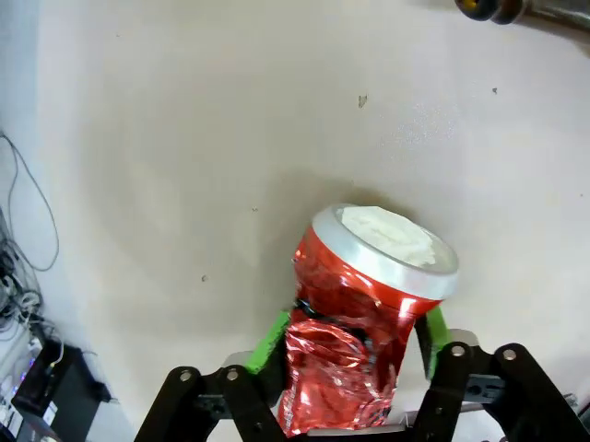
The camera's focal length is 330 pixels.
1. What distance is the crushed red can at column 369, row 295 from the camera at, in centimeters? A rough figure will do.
10 centimeters
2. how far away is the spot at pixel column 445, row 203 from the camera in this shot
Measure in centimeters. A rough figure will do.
12 centimeters
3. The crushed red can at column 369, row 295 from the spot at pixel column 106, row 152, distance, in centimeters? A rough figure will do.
11 centimeters
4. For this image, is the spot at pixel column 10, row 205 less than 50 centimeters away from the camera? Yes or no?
No
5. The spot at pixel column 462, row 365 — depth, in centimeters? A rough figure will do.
9 centimeters
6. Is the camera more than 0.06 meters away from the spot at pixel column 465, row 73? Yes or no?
Yes
